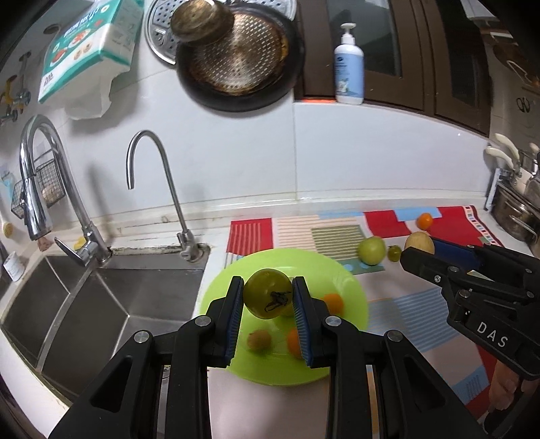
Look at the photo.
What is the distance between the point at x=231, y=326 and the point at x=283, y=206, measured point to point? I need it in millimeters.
376 millimeters.
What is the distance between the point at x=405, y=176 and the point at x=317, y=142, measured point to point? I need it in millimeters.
243 millimeters.
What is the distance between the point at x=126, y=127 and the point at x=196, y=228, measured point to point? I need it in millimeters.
289 millimeters.
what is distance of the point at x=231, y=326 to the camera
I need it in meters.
0.077 meters.
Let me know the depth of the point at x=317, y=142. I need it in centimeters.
37.7 centimeters.
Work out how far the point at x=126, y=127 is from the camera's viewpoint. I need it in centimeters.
33.3 centimeters.
